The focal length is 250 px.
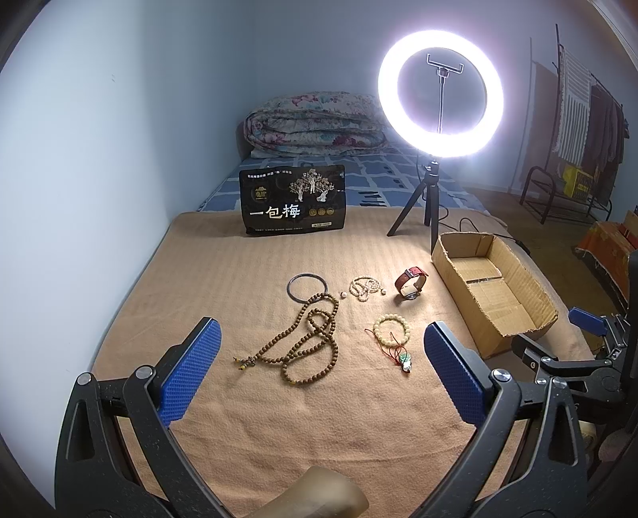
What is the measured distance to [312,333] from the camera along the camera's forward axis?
35.0 cm

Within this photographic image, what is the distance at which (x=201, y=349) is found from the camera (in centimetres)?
8.9

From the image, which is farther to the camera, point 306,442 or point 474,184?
point 474,184

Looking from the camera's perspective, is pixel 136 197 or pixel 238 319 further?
pixel 136 197

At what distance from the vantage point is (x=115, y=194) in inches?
14.30

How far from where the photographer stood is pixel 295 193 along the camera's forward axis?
1.751 ft

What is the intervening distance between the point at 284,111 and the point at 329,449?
119.5cm

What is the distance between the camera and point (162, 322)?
0.351 m

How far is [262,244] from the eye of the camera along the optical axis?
1.759 feet

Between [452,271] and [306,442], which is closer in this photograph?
[306,442]

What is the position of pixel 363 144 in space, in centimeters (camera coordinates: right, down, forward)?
(21.9, -53.4, 114.2)

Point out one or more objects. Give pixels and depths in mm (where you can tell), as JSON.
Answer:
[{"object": "small white bead strand", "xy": [364, 286]}, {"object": "open cardboard box", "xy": [495, 295], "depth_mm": 389}, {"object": "tan blanket", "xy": [239, 279], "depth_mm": 446}, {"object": "long brown bead necklace", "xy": [301, 356]}, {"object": "dark metal bangle", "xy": [308, 286]}, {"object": "cream bead bracelet", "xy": [392, 329]}]

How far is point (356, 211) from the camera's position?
65.3cm

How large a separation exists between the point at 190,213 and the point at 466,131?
0.721 meters

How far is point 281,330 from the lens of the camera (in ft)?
1.178

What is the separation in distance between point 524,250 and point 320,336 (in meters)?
0.623

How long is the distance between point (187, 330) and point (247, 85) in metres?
1.329

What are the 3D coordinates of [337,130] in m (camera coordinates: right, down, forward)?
(0.088, -0.586, 1.092)
